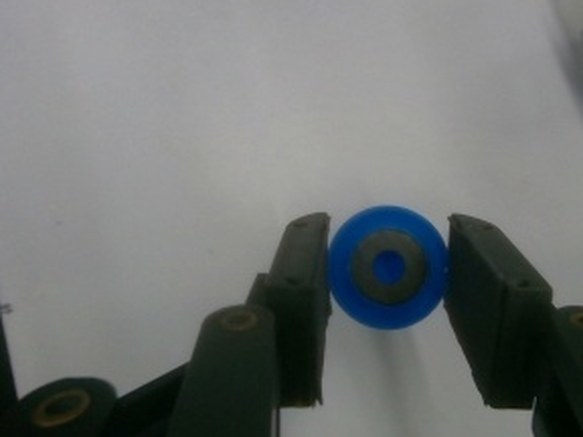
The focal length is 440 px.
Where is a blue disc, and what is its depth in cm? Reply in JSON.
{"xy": [379, 219], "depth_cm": 8.8}
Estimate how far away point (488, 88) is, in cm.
15.1
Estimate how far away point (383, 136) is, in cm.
14.6
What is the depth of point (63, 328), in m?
0.13
